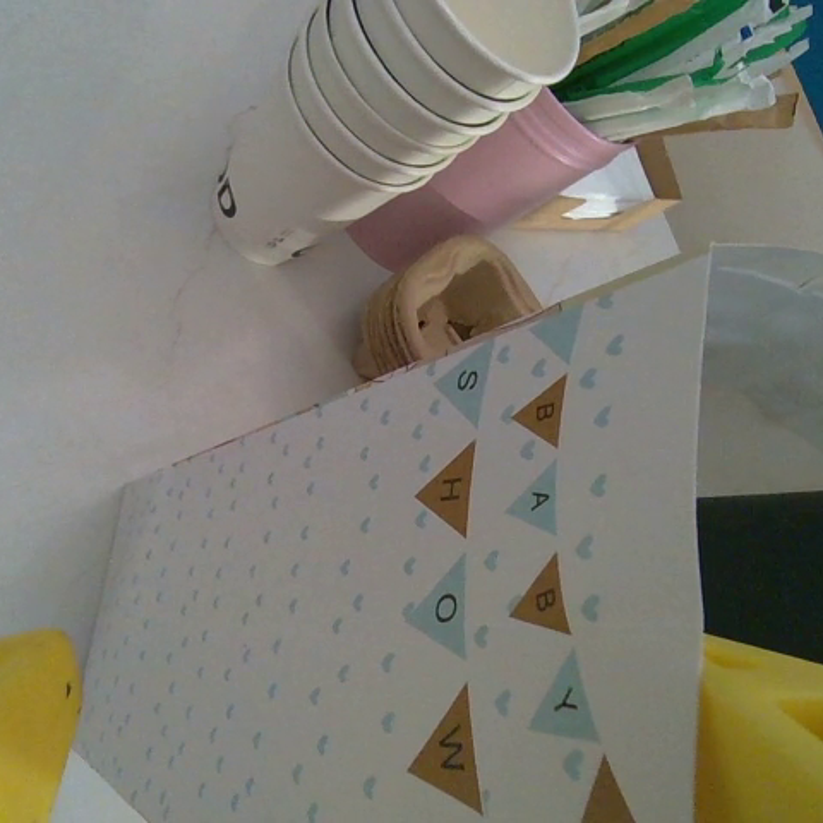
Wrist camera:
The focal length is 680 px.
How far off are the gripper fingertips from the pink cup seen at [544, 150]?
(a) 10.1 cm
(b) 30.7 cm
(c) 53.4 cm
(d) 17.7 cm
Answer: (b)
